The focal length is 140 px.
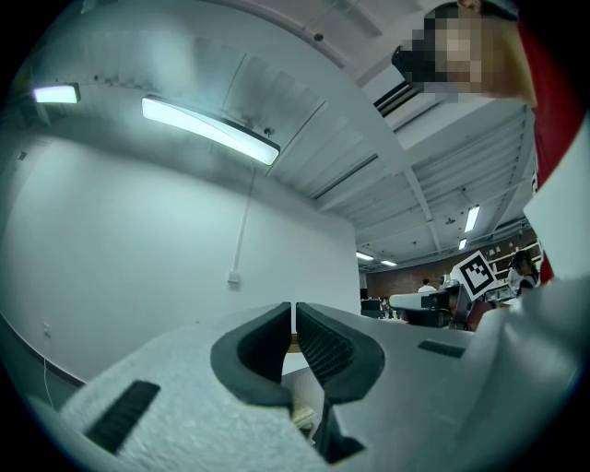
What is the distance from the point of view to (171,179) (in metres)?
1.026

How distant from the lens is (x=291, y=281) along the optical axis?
146.6 centimetres

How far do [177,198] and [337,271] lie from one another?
2.122 metres

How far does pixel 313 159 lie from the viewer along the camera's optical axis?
58.48 inches

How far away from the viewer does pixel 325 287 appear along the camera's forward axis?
1723 mm

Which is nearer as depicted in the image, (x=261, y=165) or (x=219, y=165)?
(x=219, y=165)

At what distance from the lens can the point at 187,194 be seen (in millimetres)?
1101

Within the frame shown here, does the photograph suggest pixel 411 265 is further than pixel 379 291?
No

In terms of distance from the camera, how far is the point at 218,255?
3.696 feet

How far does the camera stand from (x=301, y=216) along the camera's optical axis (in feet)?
6.160

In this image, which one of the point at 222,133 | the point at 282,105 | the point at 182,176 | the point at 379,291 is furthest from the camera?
the point at 379,291

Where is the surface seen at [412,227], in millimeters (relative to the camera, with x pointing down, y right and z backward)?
(-178, 2681, -2664)

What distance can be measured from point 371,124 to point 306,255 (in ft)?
4.914

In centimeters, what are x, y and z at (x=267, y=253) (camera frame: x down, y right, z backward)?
(19.7, -29.4, -141.1)

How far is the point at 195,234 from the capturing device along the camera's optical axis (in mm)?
1060

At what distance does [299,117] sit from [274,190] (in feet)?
2.975

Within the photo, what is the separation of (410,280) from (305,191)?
524.0cm

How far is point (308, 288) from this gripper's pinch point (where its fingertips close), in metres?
1.567

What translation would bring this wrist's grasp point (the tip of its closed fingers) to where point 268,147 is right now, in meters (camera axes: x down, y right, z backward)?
(-0.735, -0.221, -0.851)

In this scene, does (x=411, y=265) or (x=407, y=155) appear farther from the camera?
(x=411, y=265)

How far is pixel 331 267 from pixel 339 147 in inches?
59.97

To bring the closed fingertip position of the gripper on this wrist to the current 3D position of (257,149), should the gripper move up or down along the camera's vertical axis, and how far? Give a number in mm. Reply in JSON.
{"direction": "up", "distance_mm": 732}

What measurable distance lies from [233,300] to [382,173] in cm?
197.7

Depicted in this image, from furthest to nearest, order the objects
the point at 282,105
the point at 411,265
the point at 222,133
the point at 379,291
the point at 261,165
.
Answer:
the point at 379,291 > the point at 411,265 > the point at 261,165 > the point at 282,105 > the point at 222,133

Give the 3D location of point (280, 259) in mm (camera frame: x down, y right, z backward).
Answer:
(265, -167, -1475)

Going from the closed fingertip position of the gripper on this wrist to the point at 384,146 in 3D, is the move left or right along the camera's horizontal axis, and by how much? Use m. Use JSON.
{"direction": "right", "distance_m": 0.795}

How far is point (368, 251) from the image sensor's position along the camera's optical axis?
165.08 inches
